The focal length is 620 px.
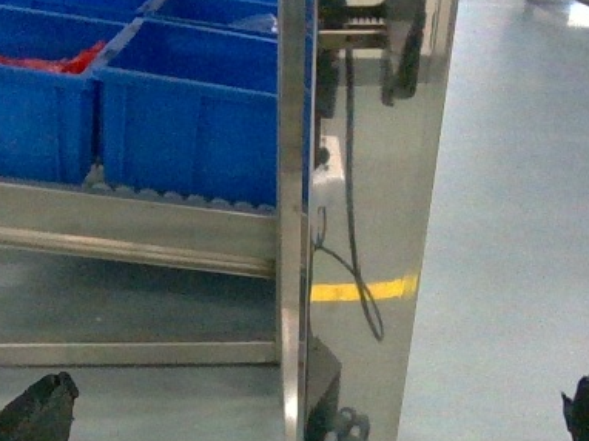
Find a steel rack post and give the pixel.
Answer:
(298, 255)

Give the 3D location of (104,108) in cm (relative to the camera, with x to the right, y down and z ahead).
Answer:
(-26.1, -15.3, 84.4)

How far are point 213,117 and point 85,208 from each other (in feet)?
0.731

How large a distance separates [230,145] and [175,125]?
0.083m

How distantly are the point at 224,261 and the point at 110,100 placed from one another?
0.920ft

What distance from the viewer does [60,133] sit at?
2.815 ft

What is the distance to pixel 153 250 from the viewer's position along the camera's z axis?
2.977ft

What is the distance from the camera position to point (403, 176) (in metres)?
0.208

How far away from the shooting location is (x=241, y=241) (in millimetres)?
908

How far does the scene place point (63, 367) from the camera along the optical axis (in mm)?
968

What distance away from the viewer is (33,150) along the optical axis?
0.868 metres

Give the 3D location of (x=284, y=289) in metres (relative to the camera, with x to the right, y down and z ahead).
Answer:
(-0.013, 0.088, 0.791)

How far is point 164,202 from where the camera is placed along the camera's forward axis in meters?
0.874

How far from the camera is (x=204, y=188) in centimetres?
92.4

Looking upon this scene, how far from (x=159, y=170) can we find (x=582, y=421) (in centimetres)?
84.6
